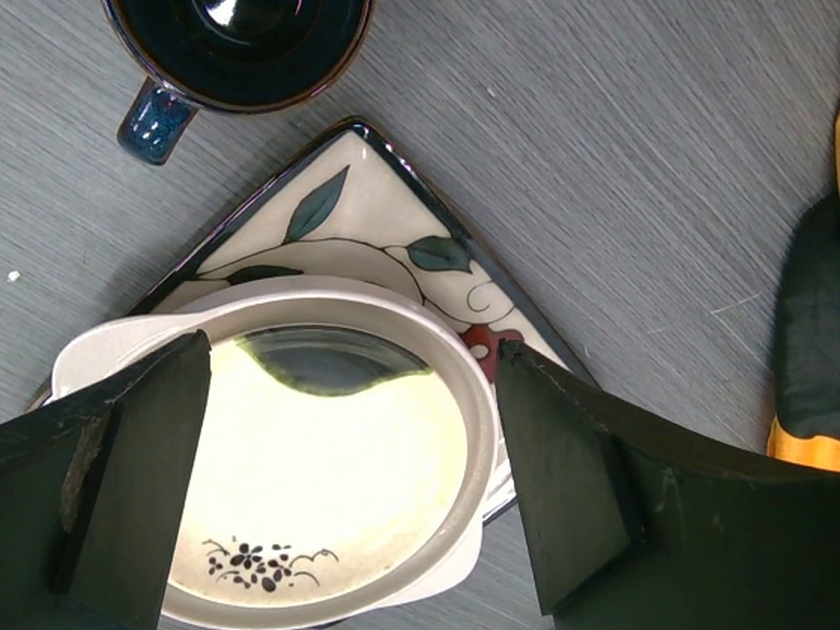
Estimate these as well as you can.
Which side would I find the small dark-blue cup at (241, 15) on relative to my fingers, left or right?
left
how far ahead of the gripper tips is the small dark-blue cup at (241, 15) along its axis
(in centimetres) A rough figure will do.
11 centimetres
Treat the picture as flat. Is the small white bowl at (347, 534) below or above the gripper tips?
below
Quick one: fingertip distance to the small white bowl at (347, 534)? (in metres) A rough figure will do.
0.17 metres
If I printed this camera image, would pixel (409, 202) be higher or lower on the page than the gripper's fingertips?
higher
